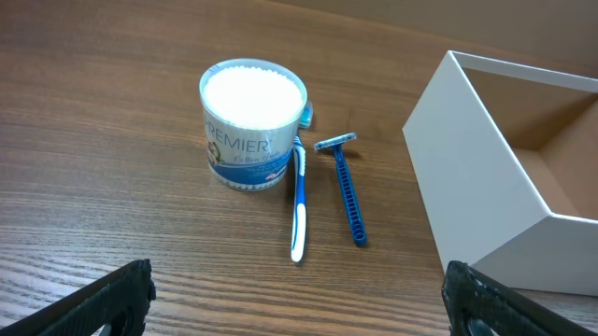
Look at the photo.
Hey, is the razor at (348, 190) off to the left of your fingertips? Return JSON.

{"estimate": false}

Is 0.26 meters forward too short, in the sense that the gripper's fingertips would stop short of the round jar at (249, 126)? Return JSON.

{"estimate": false}

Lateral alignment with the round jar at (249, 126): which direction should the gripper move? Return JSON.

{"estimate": "left"}

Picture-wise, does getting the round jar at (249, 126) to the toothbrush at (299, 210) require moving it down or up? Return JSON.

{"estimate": "down"}

